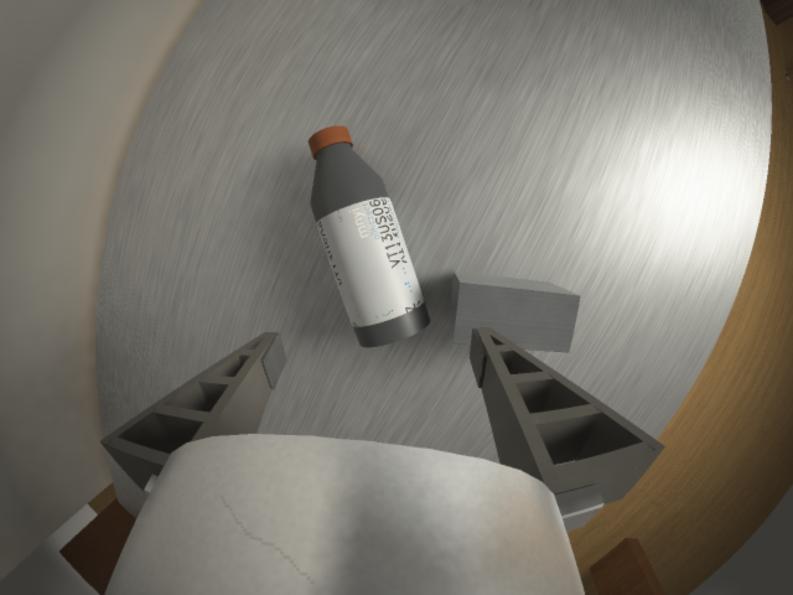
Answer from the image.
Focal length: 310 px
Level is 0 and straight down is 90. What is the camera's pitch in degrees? 77°
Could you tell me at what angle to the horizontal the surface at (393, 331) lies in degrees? 11°
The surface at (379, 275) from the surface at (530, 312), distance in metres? 0.10 m
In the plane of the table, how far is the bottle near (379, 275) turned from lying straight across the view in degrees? 71°
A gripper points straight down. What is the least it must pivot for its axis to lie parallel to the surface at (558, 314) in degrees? 90°
